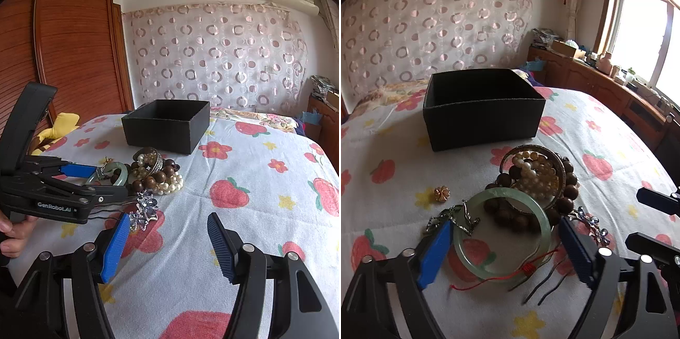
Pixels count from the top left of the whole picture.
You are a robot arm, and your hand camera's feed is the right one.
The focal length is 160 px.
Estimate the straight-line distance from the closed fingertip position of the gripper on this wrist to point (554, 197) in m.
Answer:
0.043

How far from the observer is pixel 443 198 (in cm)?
13.0

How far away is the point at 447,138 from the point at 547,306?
0.589ft

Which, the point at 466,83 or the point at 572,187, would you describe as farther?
the point at 466,83

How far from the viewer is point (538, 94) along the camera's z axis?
0.170 meters

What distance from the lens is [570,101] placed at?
0.322 m

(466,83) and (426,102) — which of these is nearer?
(426,102)

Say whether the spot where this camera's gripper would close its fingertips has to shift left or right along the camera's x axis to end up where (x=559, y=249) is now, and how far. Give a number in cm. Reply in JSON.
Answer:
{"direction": "right", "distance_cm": 4.4}

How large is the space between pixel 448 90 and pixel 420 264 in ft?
0.788

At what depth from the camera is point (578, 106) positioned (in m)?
0.310

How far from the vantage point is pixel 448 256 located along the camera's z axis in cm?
10.1

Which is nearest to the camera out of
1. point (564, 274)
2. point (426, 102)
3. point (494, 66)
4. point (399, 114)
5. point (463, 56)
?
point (564, 274)

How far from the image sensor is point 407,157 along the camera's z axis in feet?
0.516

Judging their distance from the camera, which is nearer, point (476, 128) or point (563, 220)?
point (563, 220)

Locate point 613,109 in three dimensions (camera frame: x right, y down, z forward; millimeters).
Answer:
(866, -510, 1077)

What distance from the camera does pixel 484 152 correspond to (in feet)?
0.579

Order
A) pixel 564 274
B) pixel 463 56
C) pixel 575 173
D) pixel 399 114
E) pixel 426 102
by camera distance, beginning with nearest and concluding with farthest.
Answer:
pixel 564 274 → pixel 426 102 → pixel 575 173 → pixel 399 114 → pixel 463 56

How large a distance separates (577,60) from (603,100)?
55.2cm

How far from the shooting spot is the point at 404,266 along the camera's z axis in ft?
0.173

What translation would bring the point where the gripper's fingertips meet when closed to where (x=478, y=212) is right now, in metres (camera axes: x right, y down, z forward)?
(-0.023, -0.005, 0.001)

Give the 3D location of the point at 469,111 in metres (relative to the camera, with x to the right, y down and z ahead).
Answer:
(-0.039, -0.055, 0.144)

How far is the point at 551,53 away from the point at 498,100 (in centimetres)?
189.8

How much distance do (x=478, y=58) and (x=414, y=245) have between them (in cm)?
211.1

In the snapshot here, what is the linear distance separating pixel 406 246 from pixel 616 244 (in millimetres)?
192

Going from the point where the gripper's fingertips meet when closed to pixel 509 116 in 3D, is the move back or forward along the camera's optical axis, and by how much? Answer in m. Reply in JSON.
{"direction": "forward", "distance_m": 0.036}

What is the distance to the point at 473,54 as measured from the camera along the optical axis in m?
1.554

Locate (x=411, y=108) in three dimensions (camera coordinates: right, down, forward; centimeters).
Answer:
(-17.1, -10.9, 22.6)
